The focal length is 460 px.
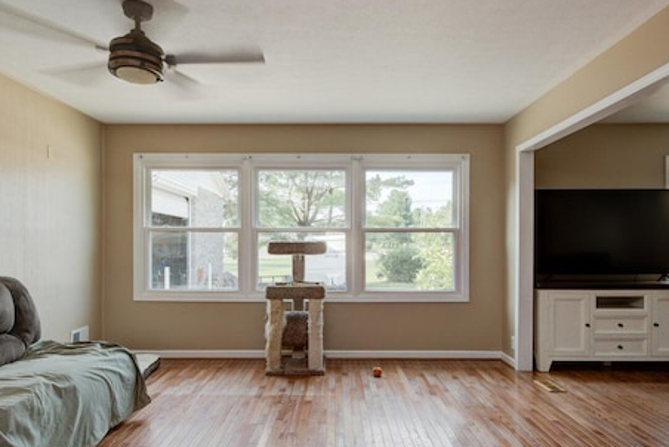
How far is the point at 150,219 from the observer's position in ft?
16.9

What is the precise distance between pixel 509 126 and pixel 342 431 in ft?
11.8

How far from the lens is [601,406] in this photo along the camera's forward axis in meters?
3.48

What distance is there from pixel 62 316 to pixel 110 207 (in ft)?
4.25

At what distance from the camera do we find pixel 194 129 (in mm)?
5139

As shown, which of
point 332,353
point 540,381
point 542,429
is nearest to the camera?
point 542,429

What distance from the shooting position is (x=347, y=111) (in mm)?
4625

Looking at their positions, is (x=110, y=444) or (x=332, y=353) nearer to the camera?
(x=110, y=444)

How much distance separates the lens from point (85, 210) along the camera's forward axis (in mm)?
4773

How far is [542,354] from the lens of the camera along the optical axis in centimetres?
450

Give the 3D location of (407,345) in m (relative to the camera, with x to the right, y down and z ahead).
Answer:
(0.80, 1.34, 4.98)

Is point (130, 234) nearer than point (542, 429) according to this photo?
No

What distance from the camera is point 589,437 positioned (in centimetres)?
289

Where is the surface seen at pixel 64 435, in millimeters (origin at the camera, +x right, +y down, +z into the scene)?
(-1440, 1135, 2406)

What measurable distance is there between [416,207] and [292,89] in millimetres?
1967

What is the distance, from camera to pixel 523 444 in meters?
2.77

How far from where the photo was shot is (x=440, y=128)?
201 inches

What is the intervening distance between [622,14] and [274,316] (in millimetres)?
3511

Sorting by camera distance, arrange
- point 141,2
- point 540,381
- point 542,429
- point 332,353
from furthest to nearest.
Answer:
point 332,353, point 540,381, point 542,429, point 141,2

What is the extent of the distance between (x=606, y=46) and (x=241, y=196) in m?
3.55

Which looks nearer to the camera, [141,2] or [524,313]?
[141,2]

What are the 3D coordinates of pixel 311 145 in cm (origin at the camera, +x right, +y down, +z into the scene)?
(-25, -84, 510)

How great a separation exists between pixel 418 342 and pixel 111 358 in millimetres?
3095
